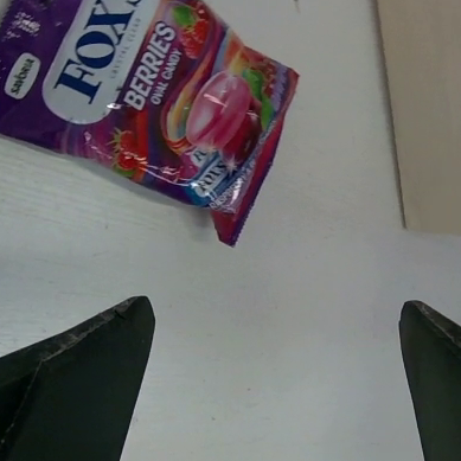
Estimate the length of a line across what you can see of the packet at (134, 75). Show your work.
True size ~ 16.7 cm
Edges: (6, 14), (276, 144)
Size in the image = sqrt((276 - 6)**2 + (144 - 14)**2) = 300 px
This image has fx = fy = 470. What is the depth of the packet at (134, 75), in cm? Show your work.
Depth = focal length * true size / size in the image = 470 * 16.7 / 300 = 26.2 cm
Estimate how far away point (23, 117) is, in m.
0.233
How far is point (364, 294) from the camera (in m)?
0.470
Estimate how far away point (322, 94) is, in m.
0.391
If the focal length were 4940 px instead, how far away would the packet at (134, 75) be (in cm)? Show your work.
Depth = focal length * true size / size in the image = 4940 * 16.7 / 300 = 275.0 cm
